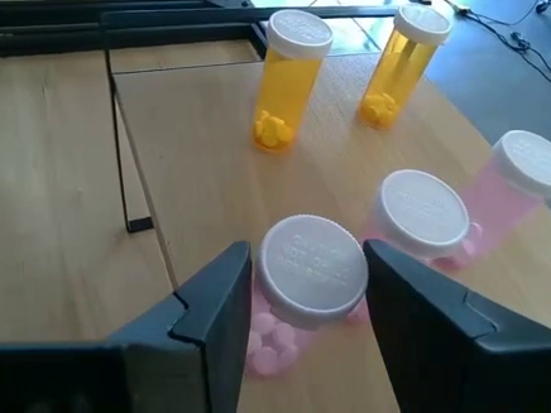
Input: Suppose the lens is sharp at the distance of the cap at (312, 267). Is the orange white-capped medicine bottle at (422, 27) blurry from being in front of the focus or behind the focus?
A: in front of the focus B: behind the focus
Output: B
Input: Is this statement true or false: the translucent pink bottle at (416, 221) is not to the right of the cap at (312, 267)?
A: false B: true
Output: A
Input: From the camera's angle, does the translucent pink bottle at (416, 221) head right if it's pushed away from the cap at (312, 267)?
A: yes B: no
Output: A
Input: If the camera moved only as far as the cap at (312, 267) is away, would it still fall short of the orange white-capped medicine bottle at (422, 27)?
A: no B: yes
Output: B
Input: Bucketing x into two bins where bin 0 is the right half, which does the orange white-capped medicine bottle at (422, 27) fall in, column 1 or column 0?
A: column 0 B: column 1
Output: A
